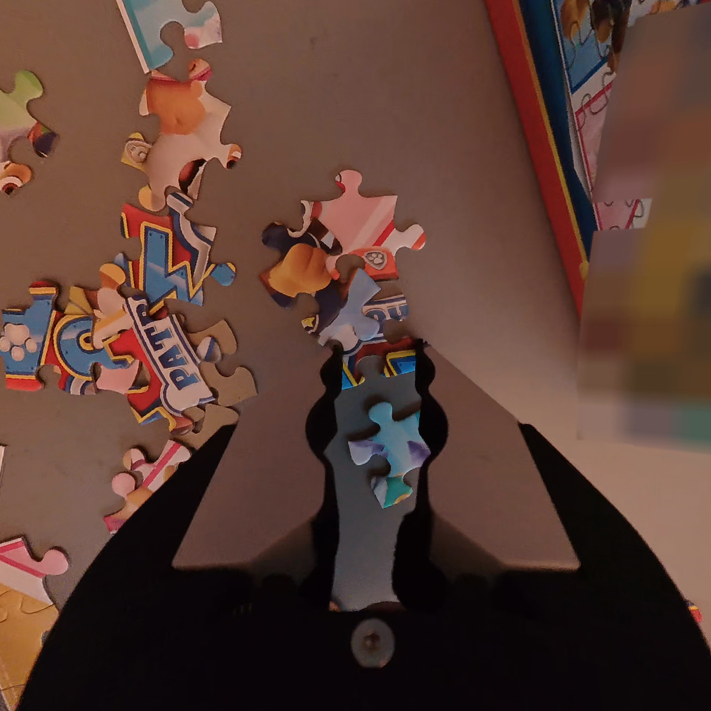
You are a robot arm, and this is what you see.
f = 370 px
Depth-wise, the point at 221,605 or the red-edged puzzle box at 539,133: which comes first?
Answer:
the point at 221,605
distance from camera to the point at 84,139? A rough figure will do. Write numbers in words.
Answer:
sixteen centimetres
Depth reading at the point at 24,99? A rough figure will do. Write numbers in words.
Answer:
sixteen centimetres
